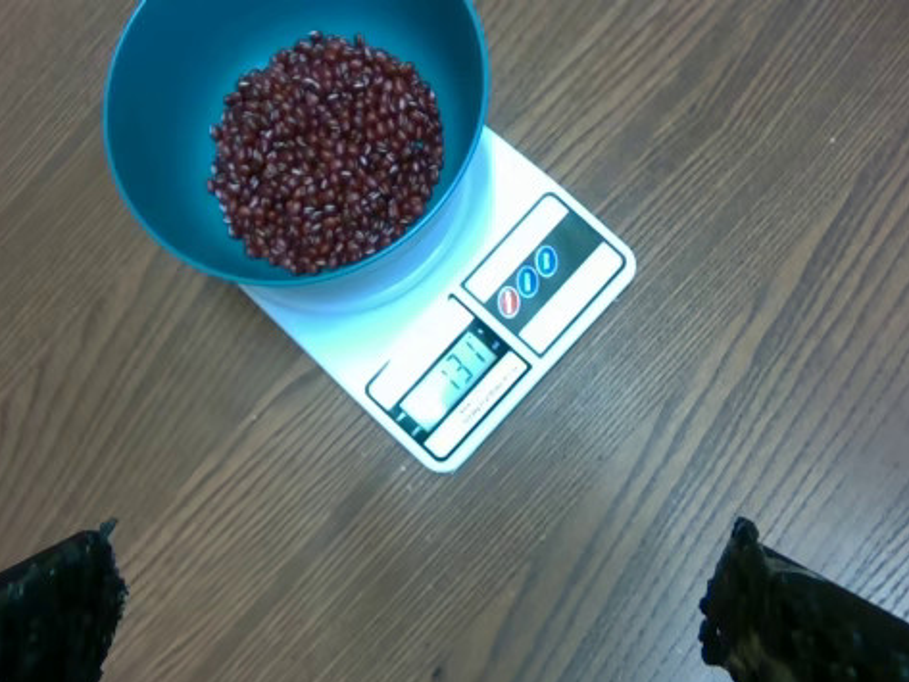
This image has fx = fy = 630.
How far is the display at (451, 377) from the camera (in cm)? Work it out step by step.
Actual size: about 5.3 cm
Edges: (414, 419), (483, 342)
Size in the image = sqrt((483 - 414)^2 + (419 - 342)^2) = 103 px
Depth = focal length * actual size / size in the image = 630 * 5.3 / 103 = 32.4 cm
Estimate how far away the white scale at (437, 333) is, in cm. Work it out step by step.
Actual size: about 15.3 cm
Edges: (343, 386), (545, 173)
Size in the image = sqrt((545 - 343)^2 + (386 - 173)^2) = 294 px
Depth = focal length * actual size / size in the image = 630 * 15.3 / 294 = 32.8 cm
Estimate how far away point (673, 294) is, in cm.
32.8
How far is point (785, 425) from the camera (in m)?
0.311
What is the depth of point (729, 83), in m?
0.340
